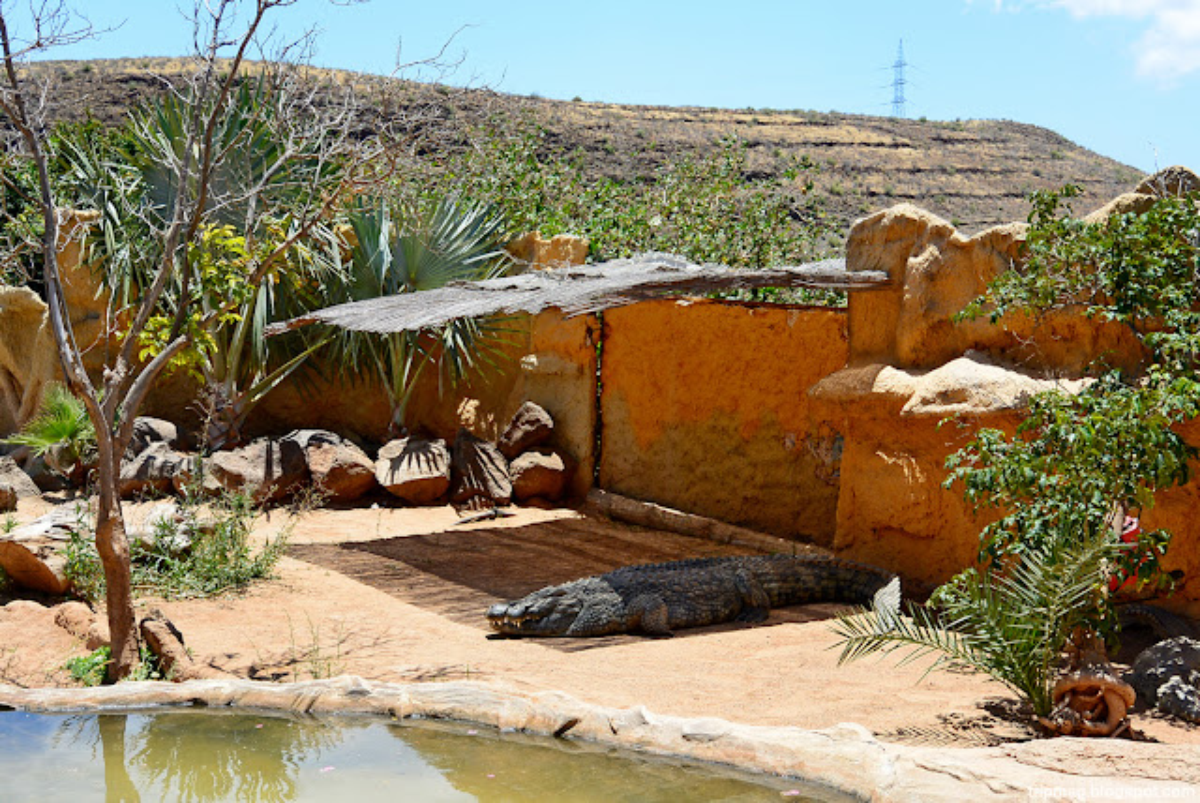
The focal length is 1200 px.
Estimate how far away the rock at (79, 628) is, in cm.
631.1
